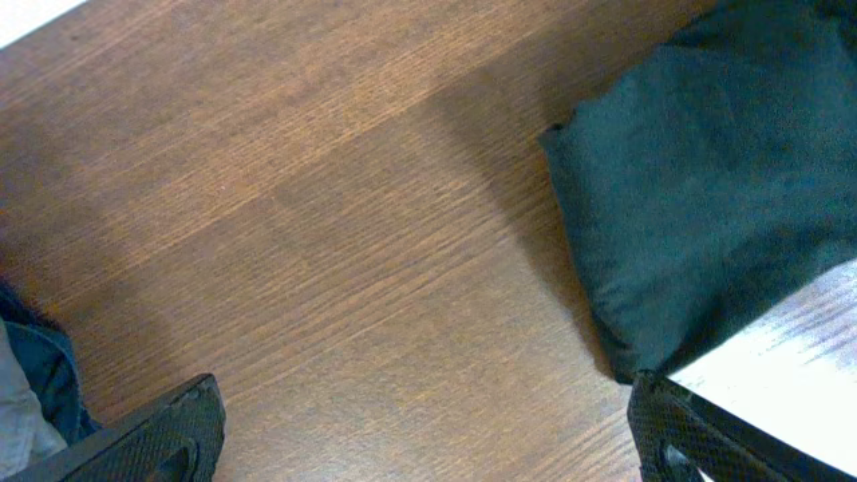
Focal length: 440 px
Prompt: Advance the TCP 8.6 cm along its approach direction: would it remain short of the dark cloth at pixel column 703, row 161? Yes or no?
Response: Yes.

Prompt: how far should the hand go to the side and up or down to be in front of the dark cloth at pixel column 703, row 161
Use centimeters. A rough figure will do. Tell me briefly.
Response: Move 16 cm right and 0 cm up.

